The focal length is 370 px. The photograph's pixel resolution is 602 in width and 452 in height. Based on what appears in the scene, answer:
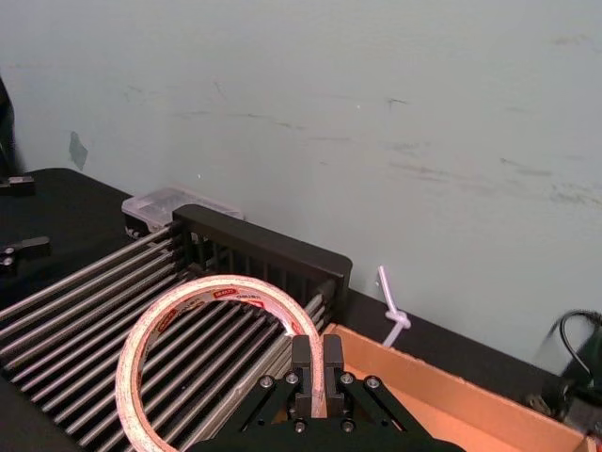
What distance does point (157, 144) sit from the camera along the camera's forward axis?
22.48 inches

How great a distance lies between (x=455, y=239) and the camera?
0.357 m

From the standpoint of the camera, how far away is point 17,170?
3.122ft

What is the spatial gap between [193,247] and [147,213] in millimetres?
103

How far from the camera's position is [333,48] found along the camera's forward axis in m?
0.355

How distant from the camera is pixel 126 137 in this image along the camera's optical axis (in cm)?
61.3

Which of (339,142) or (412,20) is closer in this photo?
(412,20)

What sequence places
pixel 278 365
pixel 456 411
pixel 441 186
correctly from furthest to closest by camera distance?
pixel 441 186 > pixel 456 411 > pixel 278 365

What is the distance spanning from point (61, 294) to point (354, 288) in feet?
1.003

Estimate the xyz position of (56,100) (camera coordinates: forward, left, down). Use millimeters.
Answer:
(699, 469, -250)

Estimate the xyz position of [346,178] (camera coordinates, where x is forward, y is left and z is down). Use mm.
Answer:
(400, -47, -57)

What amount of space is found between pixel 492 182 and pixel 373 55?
0.155 meters

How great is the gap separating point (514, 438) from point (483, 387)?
5.3 cm

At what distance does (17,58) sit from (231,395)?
84.6 centimetres

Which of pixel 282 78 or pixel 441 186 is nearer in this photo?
pixel 441 186

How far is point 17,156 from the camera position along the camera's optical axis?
917 millimetres

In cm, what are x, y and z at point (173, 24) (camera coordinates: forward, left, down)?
(46.1, 16.3, -26.0)

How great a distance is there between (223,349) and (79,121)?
56.6 centimetres

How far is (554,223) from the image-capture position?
0.304 metres

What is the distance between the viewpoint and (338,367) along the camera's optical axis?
158 mm

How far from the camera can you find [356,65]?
13.67 inches

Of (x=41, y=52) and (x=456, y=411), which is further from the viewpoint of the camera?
(x=41, y=52)

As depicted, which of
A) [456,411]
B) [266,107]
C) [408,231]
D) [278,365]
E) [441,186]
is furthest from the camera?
[266,107]
